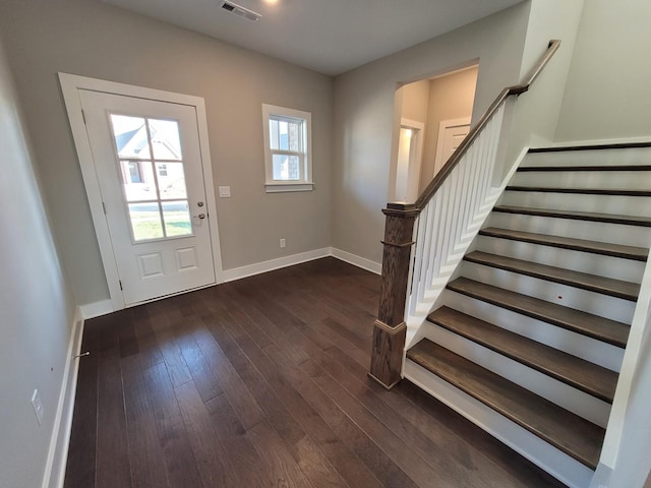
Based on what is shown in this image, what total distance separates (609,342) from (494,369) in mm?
528

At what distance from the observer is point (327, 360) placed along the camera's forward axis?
1875 millimetres

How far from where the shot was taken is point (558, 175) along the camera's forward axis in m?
2.18

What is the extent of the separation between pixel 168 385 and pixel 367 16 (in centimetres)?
320

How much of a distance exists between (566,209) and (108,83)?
3.85 metres

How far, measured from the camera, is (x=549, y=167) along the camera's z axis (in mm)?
2215

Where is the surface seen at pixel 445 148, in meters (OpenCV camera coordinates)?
(1.83, -1.45, 3.94)

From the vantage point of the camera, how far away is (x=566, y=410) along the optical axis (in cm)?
126

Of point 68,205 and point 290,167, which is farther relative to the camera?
point 290,167

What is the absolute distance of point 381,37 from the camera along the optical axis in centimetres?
252

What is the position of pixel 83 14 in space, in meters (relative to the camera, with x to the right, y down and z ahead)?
(-1.88, -1.78, 2.00)

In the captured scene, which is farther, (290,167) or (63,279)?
(290,167)

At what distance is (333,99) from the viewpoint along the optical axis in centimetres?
368

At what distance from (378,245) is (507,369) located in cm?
215

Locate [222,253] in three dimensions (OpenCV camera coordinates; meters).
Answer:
(-1.25, 0.12, 3.10)

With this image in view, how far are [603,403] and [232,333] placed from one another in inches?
89.6

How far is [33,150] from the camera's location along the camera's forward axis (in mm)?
1919

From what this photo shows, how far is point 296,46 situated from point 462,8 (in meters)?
1.56

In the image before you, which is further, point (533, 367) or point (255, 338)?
point (255, 338)

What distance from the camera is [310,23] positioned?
230 cm

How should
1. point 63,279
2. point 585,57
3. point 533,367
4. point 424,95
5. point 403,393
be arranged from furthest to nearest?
point 424,95
point 585,57
point 63,279
point 403,393
point 533,367

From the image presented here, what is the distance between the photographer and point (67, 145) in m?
2.09

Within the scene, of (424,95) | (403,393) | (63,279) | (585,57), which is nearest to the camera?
(403,393)
